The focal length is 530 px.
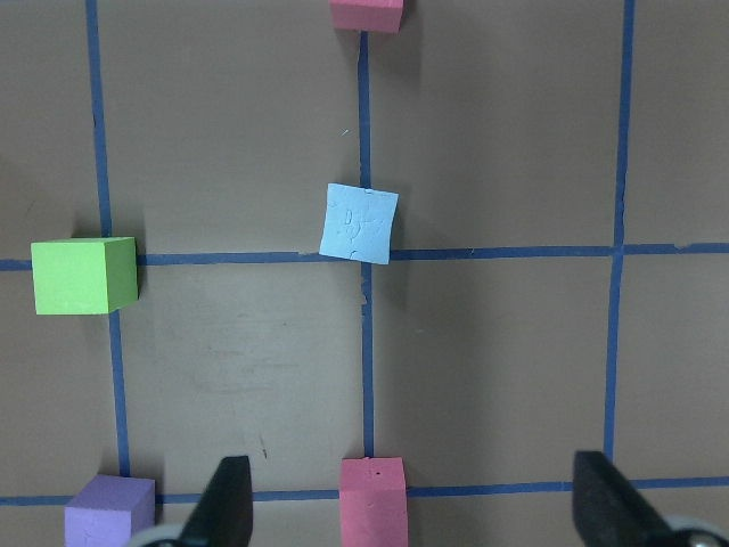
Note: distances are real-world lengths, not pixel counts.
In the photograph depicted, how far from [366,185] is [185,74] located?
0.626 ft

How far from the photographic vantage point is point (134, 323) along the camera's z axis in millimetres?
503

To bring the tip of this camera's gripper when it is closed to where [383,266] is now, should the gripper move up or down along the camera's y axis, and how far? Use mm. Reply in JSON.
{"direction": "up", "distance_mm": 67}

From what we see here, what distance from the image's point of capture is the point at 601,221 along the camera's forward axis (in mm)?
502

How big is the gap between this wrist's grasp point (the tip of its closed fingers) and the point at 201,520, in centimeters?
6.7

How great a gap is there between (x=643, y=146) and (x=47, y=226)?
560mm

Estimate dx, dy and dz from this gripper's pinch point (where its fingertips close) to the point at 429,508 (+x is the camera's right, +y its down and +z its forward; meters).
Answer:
(0.051, 0.178, 0.373)

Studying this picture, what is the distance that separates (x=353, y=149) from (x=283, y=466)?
31.6cm

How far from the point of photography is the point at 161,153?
48.4cm

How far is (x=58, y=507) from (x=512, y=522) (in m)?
0.46

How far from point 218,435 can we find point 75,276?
0.20 m

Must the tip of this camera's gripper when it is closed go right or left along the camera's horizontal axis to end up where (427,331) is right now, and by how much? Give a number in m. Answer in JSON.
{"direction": "right", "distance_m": 0.046}

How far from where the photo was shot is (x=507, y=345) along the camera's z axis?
0.52 meters

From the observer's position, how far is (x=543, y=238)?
0.50m

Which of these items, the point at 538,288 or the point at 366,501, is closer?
the point at 366,501

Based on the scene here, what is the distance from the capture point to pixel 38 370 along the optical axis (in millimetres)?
506

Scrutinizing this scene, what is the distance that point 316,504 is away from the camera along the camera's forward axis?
0.53 meters

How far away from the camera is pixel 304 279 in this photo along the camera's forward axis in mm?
502

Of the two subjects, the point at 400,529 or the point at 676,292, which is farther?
the point at 676,292

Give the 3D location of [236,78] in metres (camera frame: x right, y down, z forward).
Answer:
(-0.119, -0.179, 0.478)

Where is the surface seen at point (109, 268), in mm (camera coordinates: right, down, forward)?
(-216, -6, 444)

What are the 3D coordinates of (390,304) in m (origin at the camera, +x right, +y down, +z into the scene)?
(0.022, 0.028, 0.507)

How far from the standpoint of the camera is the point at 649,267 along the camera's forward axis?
1.668ft
